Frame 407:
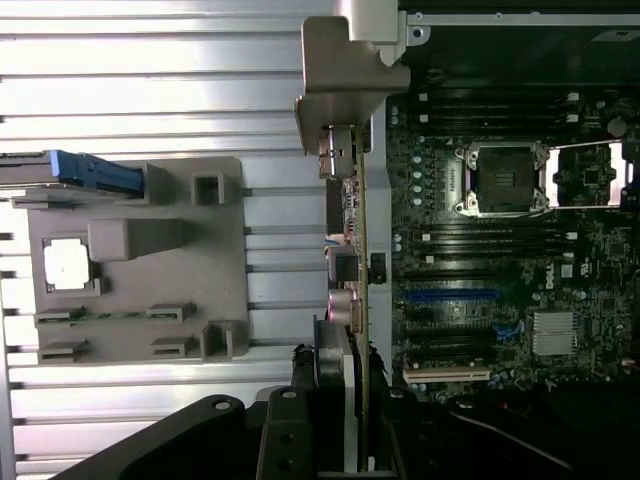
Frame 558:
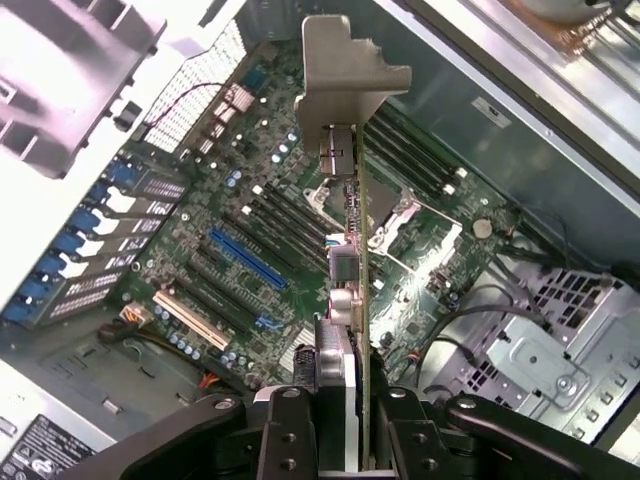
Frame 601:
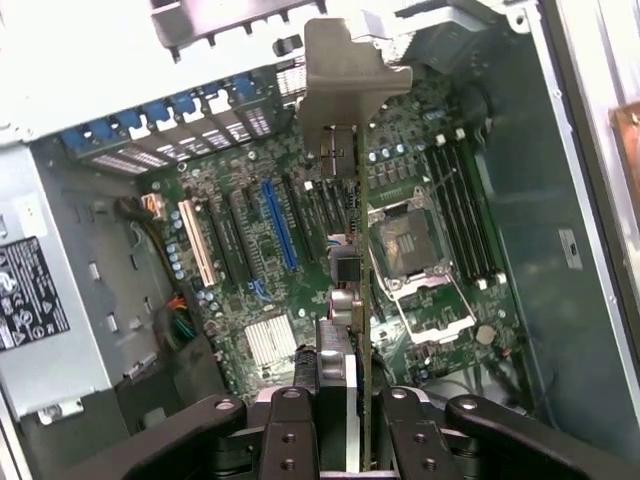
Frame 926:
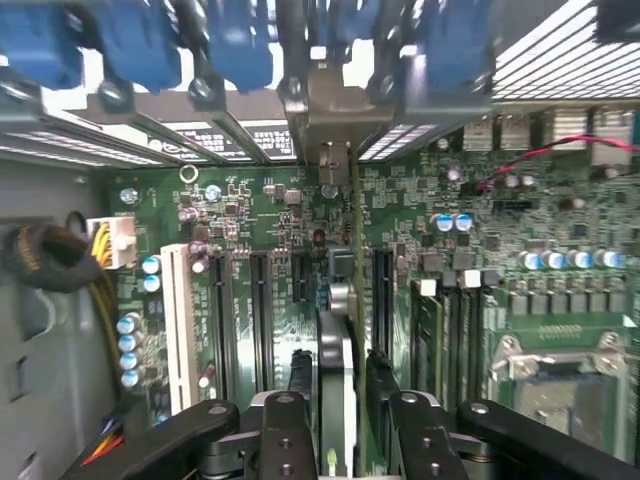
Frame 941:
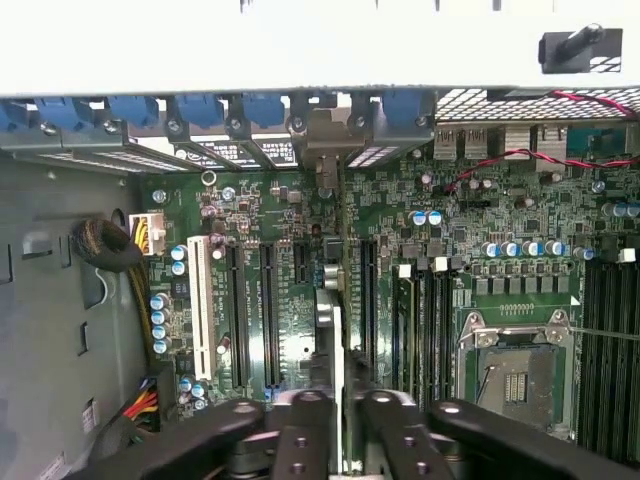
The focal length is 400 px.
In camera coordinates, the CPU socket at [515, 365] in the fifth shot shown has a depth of 9.9 inches.
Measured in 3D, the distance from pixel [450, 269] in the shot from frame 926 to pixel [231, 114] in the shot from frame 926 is 5.7 inches.
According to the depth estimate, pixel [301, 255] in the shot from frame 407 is 16.3 inches from the camera.
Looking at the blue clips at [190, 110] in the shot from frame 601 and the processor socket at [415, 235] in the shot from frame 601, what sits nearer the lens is the blue clips.
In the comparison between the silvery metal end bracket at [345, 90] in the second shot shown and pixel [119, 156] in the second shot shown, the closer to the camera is the silvery metal end bracket at [345, 90] in the second shot shown.
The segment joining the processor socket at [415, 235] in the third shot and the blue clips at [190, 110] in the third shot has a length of 9.4 inches.
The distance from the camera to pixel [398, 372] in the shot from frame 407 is 15.9 inches.
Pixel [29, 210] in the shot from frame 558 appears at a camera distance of 15.9 inches.
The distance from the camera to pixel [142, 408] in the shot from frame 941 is 8.4 inches.
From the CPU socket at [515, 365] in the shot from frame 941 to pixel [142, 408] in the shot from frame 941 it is 8.9 inches.
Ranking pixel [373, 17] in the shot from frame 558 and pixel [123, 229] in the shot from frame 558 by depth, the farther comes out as pixel [123, 229] in the shot from frame 558.
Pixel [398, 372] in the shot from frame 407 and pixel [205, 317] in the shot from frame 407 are 8.2 inches apart.
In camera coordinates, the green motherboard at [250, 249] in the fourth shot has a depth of 7.8 inches.
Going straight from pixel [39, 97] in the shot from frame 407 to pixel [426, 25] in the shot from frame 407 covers 15.2 inches.
